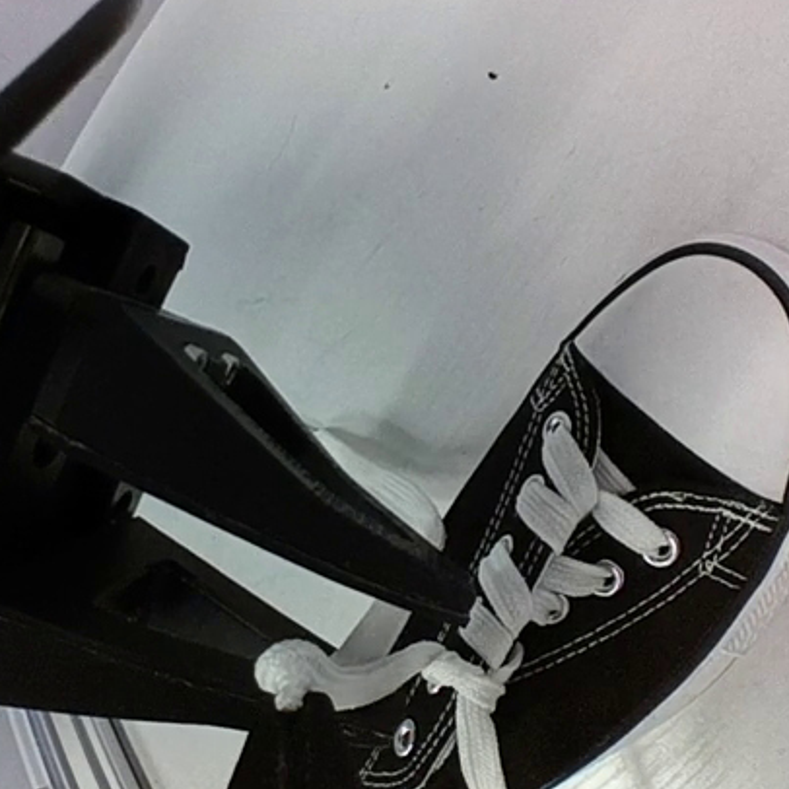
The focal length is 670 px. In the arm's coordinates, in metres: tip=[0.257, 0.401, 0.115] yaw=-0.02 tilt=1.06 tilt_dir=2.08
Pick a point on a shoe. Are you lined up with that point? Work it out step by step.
Shoe: at (634, 523)
Going straight down, the gripper lands at: (485, 684)
Offset right in the picture ≈ 0.032 m
Offset up in the picture ≈ 0.033 m
Picture right, in the arm's axes = (cos(yaw), sin(yaw)) = (cos(-0.02), sin(-0.02)) = (1.000, -0.020)
Picture up, in the arm's axes = (-sin(yaw), cos(yaw)) = (0.020, 1.000)
Move = offset right · picture right + offset up · picture up = 0.032 · (1.000, -0.020) + 0.033 · (0.020, 1.000) = (0.033, 0.032) m
Target = tip + move = (0.257, 0.401) + (0.033, 0.032) = (0.290, 0.433) m
Distance to move = √(0.033² + 0.032²) = 0.046 m
Lined up (within 0.02 m)? 0.046 ≥ 0.02, so no
